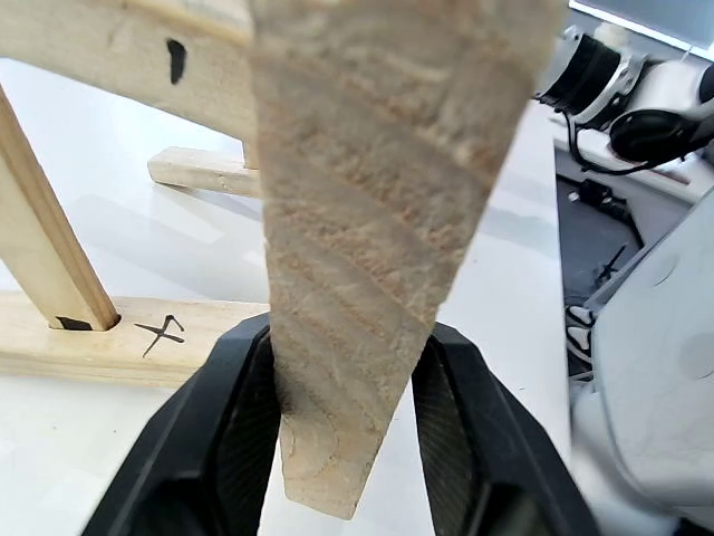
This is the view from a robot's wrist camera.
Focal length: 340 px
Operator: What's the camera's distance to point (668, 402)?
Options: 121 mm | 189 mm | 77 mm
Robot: 189 mm
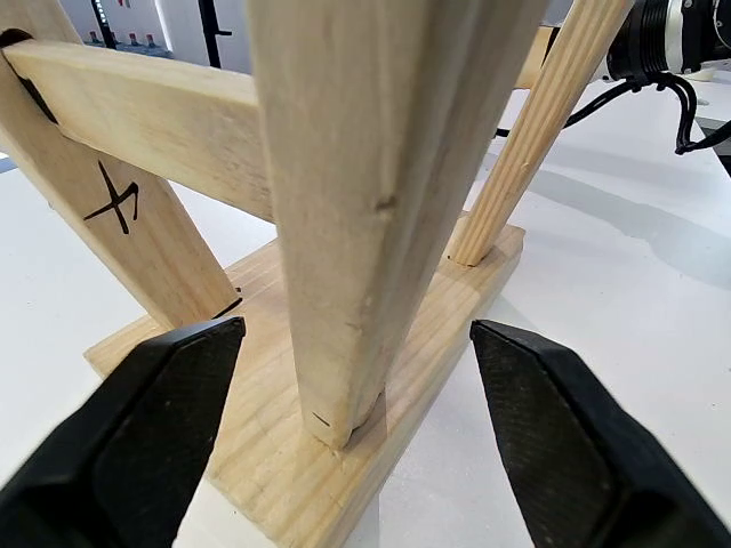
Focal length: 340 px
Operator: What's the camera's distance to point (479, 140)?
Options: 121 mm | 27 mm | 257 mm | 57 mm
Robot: 57 mm
